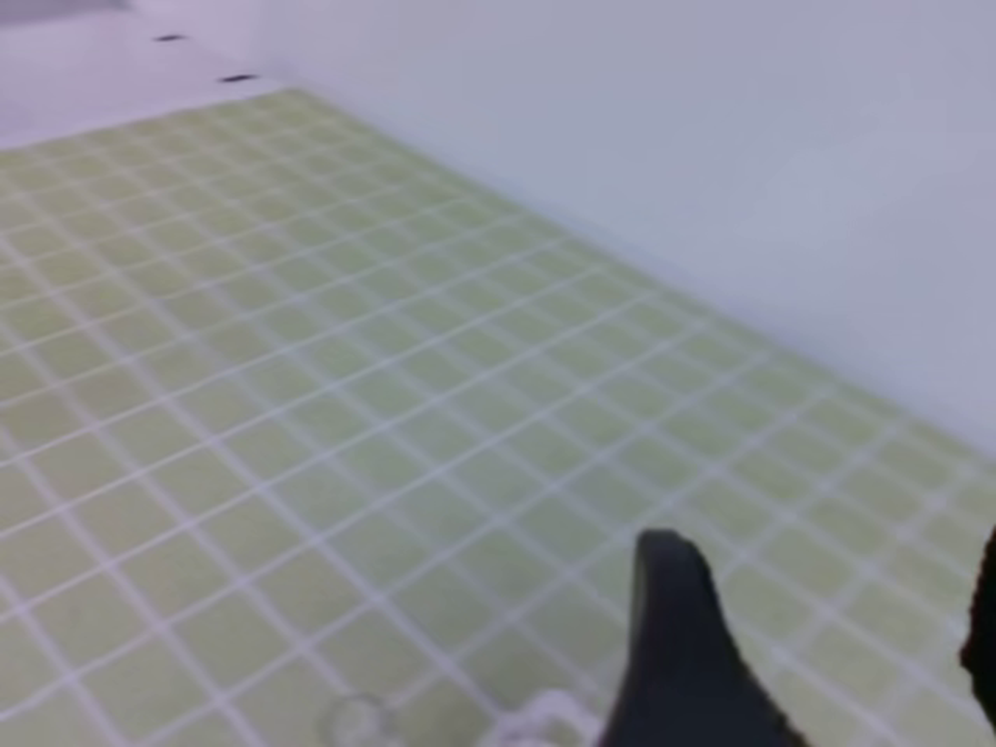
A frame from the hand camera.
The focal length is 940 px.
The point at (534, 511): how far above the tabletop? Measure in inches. Its height is 0.0 inches.
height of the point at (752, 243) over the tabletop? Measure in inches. It's 2.2 inches up.
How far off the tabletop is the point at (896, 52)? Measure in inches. Its height is 7.6 inches.
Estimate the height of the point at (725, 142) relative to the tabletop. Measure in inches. It's 4.4 inches up.
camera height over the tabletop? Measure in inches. It's 12.9 inches up.
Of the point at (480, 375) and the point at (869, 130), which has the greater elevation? It's the point at (869, 130).
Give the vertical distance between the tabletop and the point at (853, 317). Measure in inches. Its height is 1.5 inches.
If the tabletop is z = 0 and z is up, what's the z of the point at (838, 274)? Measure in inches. It's 2.4 inches up.
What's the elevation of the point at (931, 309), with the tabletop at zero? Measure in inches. It's 2.5 inches up.
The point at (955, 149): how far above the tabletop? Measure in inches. It's 6.1 inches up.
